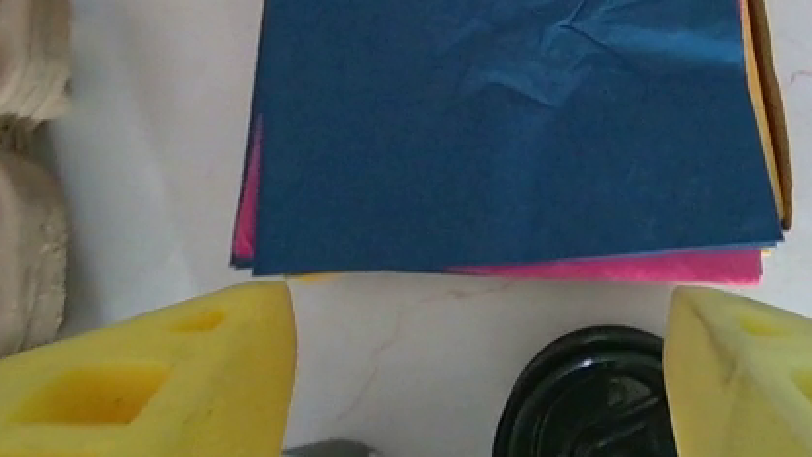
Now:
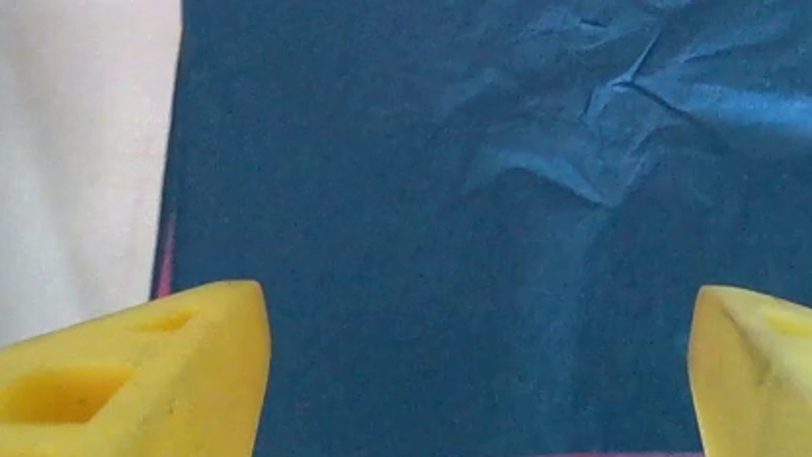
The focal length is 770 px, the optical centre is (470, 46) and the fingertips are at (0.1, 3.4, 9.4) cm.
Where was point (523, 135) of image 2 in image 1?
[498, 61]
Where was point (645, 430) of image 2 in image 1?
[578, 242]
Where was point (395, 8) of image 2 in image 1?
out of view
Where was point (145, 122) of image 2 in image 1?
[221, 80]
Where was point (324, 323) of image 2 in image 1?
[363, 183]
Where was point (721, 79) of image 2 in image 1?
[628, 21]
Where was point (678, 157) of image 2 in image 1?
[599, 73]
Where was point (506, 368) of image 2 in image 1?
[486, 207]
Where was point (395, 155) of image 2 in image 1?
[412, 76]
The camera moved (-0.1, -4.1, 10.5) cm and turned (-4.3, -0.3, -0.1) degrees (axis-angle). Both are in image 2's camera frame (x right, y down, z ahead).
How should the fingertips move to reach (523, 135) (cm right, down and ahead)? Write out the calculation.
Same point in image 1: (498, 61)
Lens distortion: small
Without the rotation = (498, 61) rotated by (4.3, 0.3, 0.1) degrees = (502, 3)
Shift in y = 3 - 135 = -132 px
Pixels from centre = 3 - 46 = -43 px
Depth = (focal length × move down - pixels from centre × move ahead) / shift = (770 × (-4.1) - (-43) × 10.5) / (-132) = (-3157 - (-451.5)) / (-132) = -2705.5 / (-132) = 20.5 cm
Right of the camera = (x - centre x) × depth / focal length = (523 - 470) × 20.5 / 770 = 1.4 cm
Down from the camera = (y - centre y) × depth / focal length = (135 - 46) × 20.5 / 770 = 2.4 cm
From the fingertips = (right, down, depth) - fingertips = (1.4, 2.4, 20.5) - (0.1, 3.4, 9.4) = (1.3, -1.0, 11.1) cm
Between the fingers? no
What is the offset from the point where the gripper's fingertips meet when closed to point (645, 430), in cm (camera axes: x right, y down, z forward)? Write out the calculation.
Same point in image 1: (578, 242)
Lens distortion: small
Without the rotation = (578, 242) rotated by (4.3, 0.3, 0.1) degrees = (580, 182)
Shift in y = 182 - 430 = -248 px
Pixels from centre = 182 - 46 = 136 px
Depth = (focal length × move down - pixels from centre × move ahead) / shift = (770 × (-4.1) - 136 × 10.5) / (-248) = (-3157 - 1428) / (-248) = -4585 / (-248) = 18.5 cm
Right of the camera = (x - centre x) × depth / focal length = (645 - 470) × 18.5 / 770 = 4.2 cm
Down from the camera = (y - centre y) × depth / focal length = (430 - 46) × 18.5 / 770 = 9.2 cm
From the fingertips = (right, down, depth) - fingertips = (4.2, 9.2, 18.5) - (0.1, 3.4, 9.4) = (4.1, 5.8, 9.1) cm
Between the fingers? no
